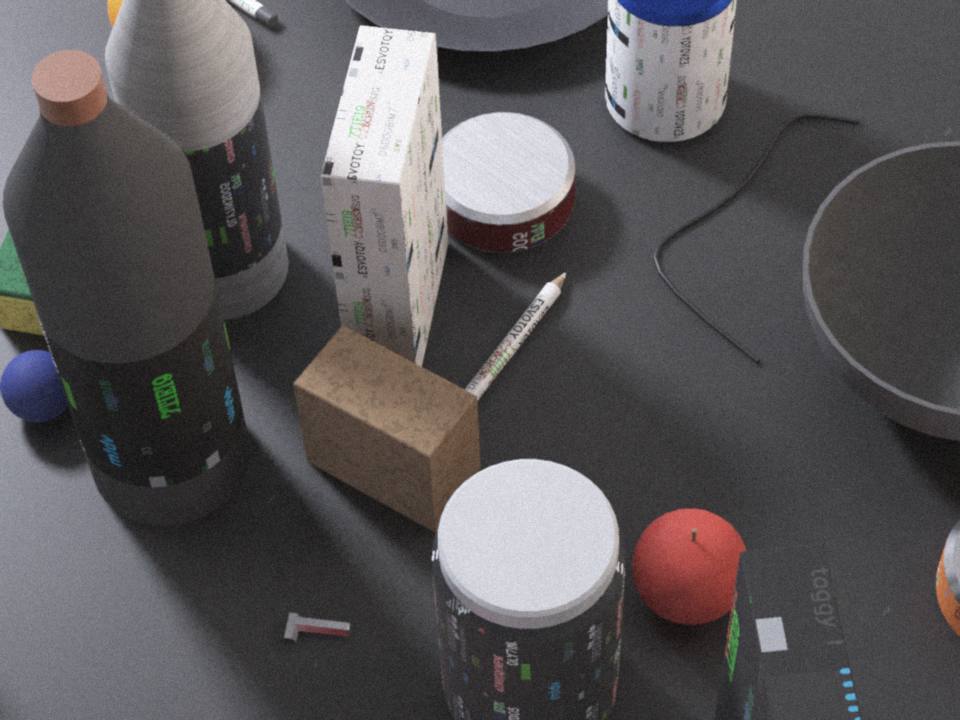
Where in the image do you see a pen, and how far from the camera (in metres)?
(515, 337), 1.200 metres

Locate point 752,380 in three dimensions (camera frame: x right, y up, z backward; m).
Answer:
(0.153, -0.012, -1.191)

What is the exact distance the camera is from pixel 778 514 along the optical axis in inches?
44.93

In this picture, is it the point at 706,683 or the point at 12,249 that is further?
the point at 12,249

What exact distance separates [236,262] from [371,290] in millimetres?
99

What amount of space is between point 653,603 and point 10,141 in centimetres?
50.9

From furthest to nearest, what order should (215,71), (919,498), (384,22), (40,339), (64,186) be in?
(384,22) → (40,339) → (919,498) → (215,71) → (64,186)

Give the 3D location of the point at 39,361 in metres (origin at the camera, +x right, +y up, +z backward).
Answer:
(-0.242, -0.001, -1.163)

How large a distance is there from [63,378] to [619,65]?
394 mm

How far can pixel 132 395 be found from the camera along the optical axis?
1.043m

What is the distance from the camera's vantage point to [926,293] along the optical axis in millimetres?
1215

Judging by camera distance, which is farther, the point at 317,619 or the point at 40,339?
the point at 40,339

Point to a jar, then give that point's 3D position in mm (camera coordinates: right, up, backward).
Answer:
(529, 595), at (22, -105, -944)

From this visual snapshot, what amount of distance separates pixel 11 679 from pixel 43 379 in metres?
0.166

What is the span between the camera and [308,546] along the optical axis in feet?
3.732

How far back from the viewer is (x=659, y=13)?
1.202 metres

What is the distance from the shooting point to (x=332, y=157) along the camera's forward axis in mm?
1058

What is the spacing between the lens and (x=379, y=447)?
110.1 cm

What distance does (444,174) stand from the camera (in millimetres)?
1236
